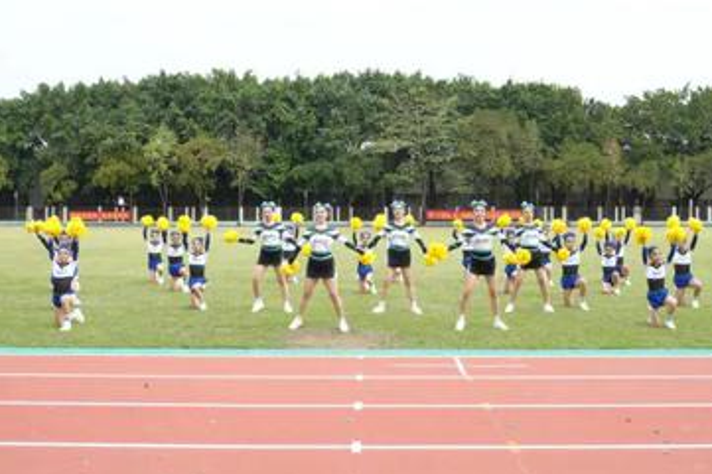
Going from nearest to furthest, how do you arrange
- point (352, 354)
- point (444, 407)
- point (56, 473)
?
point (56, 473), point (444, 407), point (352, 354)

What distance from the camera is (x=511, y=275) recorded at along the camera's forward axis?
16789 mm

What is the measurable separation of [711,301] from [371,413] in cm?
1147

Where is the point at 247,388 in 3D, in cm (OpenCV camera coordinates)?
(-126, 174, 1053)

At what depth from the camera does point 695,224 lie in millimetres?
16464

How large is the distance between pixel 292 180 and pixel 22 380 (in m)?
59.0

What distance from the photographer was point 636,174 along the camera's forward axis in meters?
70.8

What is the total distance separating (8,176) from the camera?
247ft

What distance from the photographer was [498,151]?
67638 millimetres

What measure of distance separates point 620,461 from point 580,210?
6843 cm

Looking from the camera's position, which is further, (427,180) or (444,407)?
(427,180)

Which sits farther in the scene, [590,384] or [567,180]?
[567,180]

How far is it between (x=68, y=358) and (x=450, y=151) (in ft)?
186

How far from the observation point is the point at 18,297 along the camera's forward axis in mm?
18825

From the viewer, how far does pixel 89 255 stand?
31627 millimetres

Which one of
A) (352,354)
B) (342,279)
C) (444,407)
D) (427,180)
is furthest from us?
(427,180)

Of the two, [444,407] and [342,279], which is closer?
[444,407]

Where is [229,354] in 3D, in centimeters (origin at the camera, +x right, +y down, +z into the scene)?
(-178, 165, 1280)

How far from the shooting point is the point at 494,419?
9067mm

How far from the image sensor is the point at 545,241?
654 inches

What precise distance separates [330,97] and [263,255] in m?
56.8

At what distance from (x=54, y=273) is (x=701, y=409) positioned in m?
10.1

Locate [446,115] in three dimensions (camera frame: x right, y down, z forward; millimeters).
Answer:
(7019, -9404, 69478)
